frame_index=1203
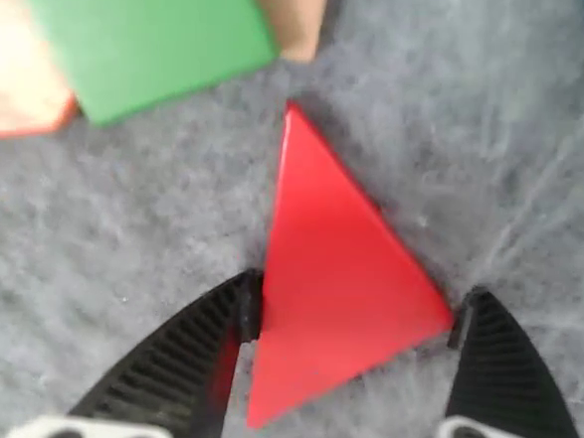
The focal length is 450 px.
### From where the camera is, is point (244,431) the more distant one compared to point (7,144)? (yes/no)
yes

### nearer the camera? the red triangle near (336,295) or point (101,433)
point (101,433)

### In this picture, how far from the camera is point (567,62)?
~8.9 centimetres

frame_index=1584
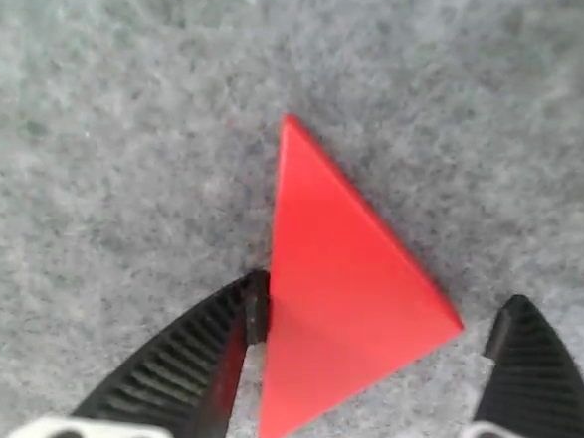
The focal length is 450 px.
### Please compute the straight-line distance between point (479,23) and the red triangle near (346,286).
~6.4 centimetres

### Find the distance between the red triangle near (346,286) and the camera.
~11.1 centimetres

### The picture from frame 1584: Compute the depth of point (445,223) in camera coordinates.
~11.2 centimetres

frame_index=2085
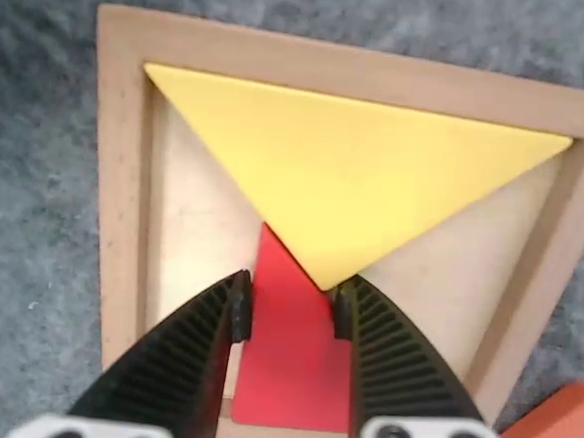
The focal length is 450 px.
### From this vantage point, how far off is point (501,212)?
~12.1 centimetres

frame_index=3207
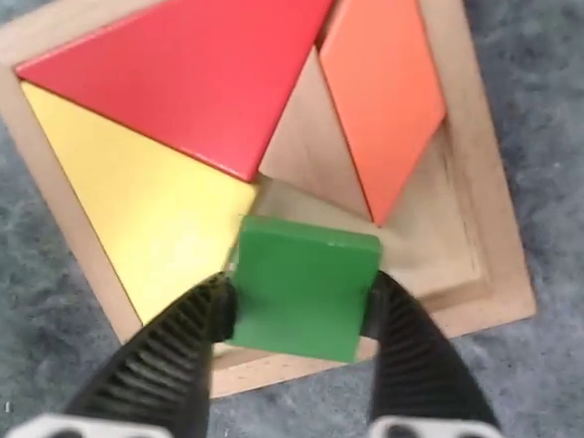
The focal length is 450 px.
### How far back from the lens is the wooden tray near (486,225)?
~12.3 centimetres

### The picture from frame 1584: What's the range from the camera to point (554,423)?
~8.0 centimetres

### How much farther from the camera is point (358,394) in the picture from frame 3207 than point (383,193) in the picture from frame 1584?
4.2 centimetres

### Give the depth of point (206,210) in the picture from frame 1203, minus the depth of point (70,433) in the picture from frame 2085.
3.7 centimetres

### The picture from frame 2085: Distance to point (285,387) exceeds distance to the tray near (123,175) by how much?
~2.2 centimetres

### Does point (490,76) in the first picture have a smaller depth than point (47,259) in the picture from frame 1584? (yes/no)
yes

